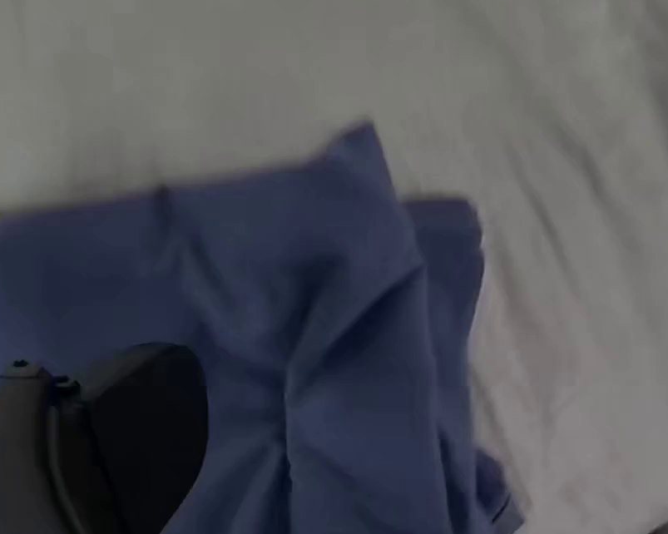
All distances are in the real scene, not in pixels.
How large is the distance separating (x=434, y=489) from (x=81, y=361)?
13.4 cm

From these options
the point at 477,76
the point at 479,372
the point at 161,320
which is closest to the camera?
the point at 161,320

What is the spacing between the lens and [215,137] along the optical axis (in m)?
0.193

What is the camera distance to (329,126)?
0.201 metres

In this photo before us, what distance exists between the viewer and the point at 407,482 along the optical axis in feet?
0.556

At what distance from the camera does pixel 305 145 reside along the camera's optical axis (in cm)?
19.8

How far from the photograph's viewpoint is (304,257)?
0.603 feet

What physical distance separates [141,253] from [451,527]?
0.505 feet

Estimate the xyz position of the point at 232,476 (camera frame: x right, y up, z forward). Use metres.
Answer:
(-0.041, -0.079, 0.172)

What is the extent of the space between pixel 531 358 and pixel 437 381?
0.158 feet

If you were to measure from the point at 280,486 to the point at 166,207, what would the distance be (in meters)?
0.113

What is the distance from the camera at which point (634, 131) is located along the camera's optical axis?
0.224 meters

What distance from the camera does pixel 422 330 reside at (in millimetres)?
181

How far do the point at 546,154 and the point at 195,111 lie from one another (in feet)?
0.551

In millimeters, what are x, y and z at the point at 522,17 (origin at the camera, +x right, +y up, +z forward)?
(104, 139, 225)

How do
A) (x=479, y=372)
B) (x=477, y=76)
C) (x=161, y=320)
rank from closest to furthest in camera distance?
(x=161, y=320) < (x=479, y=372) < (x=477, y=76)

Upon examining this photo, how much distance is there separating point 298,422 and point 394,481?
0.041 m

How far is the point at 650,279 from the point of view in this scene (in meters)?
0.211

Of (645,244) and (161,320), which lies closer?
(161,320)

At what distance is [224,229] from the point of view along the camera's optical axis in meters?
0.182

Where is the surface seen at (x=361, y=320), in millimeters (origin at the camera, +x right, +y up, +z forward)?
(10, -21, 183)
